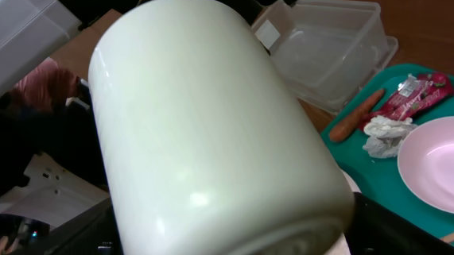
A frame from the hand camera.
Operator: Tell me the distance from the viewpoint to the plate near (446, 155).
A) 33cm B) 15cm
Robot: A) 33cm
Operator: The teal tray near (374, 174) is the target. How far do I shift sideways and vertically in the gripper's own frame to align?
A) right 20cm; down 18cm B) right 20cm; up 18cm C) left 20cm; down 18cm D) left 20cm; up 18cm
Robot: A) right 20cm; down 18cm
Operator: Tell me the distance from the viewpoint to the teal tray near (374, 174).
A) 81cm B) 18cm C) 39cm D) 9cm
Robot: C) 39cm
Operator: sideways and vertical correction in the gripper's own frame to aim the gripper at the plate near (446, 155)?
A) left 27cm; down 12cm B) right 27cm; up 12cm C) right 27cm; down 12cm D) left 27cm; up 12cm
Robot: C) right 27cm; down 12cm
